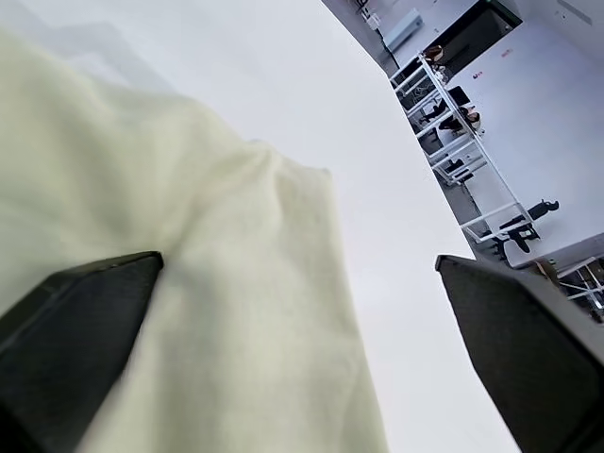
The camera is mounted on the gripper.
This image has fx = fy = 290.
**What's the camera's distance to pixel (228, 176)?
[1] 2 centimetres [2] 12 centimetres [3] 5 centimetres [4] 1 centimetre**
2

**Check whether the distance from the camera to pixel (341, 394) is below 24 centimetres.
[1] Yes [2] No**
1

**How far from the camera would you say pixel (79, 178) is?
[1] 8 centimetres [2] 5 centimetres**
1

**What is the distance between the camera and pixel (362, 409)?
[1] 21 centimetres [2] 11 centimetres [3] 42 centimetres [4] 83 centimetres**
2

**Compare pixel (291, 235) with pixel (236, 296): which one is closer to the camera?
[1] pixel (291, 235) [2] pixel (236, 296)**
2

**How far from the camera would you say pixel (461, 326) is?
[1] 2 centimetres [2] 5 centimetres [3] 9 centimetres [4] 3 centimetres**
3

